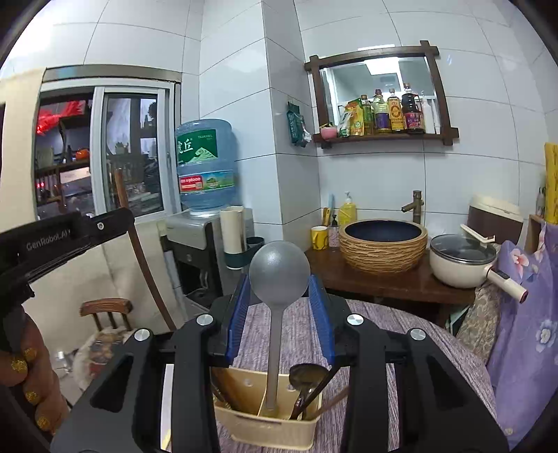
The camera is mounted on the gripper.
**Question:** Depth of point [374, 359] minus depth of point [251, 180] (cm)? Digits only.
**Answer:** -87.7

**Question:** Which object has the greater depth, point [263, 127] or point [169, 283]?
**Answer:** point [169, 283]

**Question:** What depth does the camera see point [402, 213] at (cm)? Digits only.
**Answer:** 95.6

